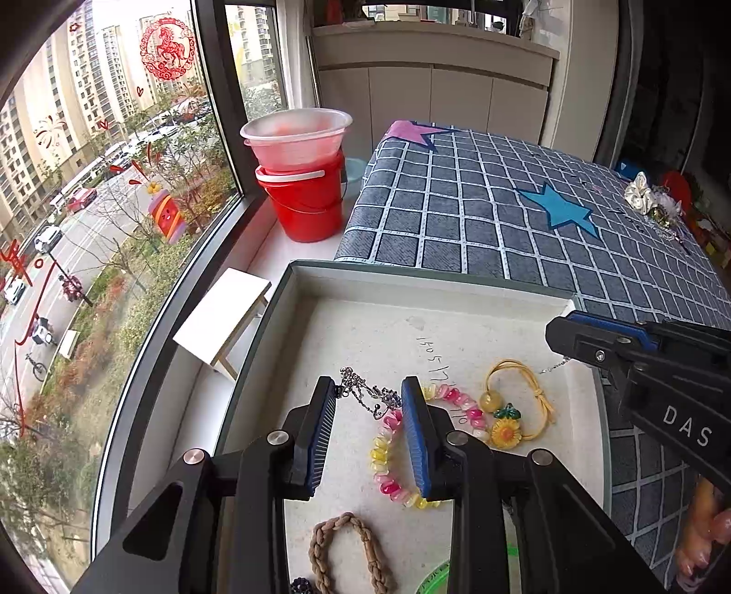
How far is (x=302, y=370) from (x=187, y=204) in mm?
882

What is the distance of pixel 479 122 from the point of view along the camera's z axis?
1063mm

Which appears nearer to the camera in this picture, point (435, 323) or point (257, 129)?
point (435, 323)

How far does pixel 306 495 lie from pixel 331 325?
0.14m

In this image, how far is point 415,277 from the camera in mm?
183

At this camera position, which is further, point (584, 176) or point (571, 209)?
point (584, 176)

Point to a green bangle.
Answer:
(433, 580)

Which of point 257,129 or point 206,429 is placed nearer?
point 206,429

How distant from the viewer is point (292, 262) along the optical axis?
18.7cm

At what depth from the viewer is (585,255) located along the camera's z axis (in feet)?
0.78

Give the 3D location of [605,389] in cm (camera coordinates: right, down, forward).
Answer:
(18.1, 5.9, 15.4)

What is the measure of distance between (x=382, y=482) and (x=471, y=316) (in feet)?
0.42

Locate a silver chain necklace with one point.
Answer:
[366,395]

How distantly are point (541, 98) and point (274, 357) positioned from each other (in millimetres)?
1529

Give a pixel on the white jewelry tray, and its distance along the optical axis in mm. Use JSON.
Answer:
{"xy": [410, 281], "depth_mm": 186}

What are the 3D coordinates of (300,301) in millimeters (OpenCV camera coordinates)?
(-50, -8, 201)

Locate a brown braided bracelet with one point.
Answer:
(347, 548)

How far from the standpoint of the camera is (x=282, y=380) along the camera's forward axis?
0.557 feet

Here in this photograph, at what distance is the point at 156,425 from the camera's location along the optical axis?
1.871 feet

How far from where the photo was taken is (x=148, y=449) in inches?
20.71

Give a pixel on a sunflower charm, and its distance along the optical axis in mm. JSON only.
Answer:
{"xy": [505, 433], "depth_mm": 136}

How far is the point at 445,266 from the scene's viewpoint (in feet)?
0.75
